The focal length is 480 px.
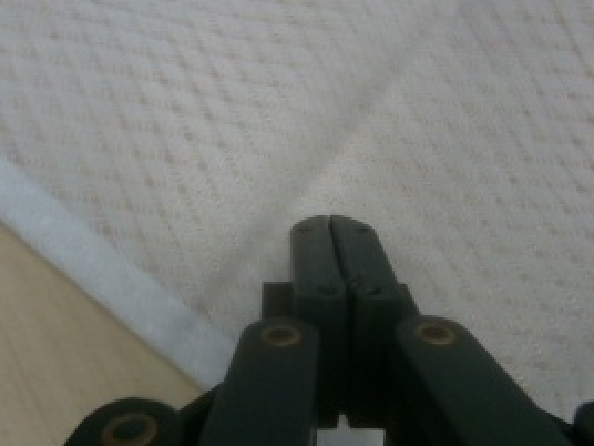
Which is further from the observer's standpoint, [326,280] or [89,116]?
[89,116]

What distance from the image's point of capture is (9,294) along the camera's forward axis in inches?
4.22

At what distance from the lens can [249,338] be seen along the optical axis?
69 mm

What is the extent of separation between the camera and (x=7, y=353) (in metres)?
0.105

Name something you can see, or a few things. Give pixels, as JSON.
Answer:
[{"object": "white mesh", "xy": [479, 98]}]

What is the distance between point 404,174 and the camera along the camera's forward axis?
0.413 feet

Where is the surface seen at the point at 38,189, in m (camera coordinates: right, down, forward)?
(-0.063, -0.008, 0.115)

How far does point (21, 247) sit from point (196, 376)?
0.051 metres

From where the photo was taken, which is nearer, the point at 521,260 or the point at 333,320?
the point at 333,320

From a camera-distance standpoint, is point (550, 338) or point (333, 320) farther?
point (550, 338)

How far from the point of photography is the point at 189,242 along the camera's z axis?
117 millimetres

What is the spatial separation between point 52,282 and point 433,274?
91 mm

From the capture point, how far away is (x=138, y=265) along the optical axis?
11.4 cm

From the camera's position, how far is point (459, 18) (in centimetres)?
13.6

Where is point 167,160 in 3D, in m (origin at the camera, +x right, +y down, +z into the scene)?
(-0.033, -0.016, 0.120)

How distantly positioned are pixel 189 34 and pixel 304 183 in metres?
0.050

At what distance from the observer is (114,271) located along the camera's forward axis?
0.112 metres

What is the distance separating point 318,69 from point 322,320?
3.05 inches
